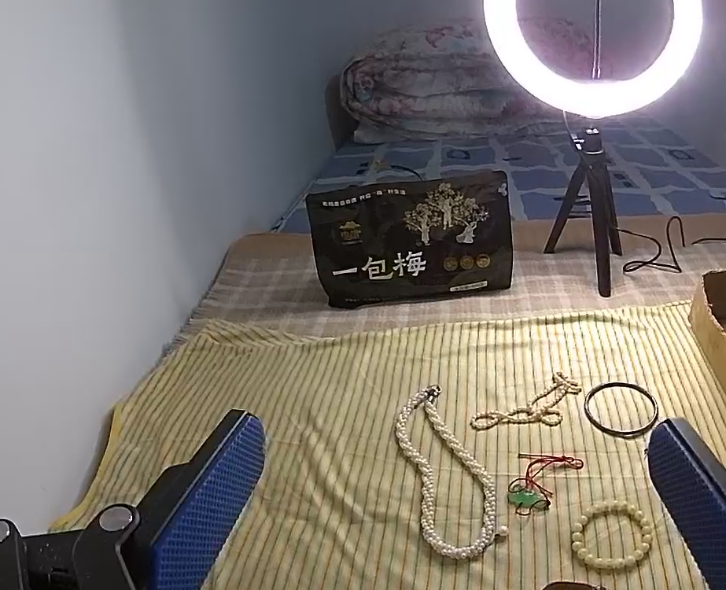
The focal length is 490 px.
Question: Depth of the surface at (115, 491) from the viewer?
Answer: 15.6 inches.

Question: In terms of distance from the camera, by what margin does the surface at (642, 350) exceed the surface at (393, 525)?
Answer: 4.0 inches.

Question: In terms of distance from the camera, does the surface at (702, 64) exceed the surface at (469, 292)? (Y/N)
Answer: Y.

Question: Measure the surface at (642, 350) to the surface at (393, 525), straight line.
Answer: 12.3 inches.

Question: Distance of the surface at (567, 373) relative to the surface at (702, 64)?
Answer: 68.8 inches.

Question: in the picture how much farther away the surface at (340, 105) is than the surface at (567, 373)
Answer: 36.2 inches.

